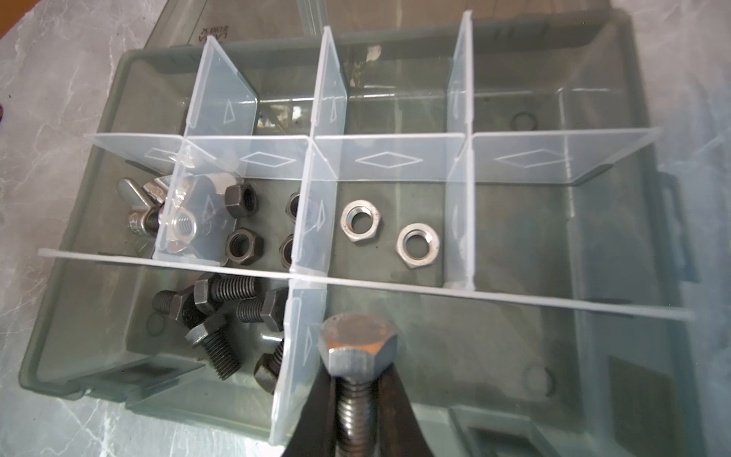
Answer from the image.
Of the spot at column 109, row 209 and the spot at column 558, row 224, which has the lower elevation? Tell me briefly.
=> It's the spot at column 558, row 224.
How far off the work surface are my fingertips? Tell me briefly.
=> The drop is 62 mm.
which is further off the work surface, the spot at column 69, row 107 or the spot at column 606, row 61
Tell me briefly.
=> It's the spot at column 606, row 61.
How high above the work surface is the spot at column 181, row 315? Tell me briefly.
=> It's 24 mm up.
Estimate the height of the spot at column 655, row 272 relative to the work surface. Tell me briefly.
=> It's 42 mm up.
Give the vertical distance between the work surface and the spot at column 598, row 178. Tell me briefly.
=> Its height is 20 mm.
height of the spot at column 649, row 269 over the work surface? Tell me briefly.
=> Its height is 40 mm.
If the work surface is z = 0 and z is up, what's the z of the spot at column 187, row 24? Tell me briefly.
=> Its height is 18 mm.
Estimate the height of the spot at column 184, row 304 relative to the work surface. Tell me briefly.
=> It's 24 mm up.
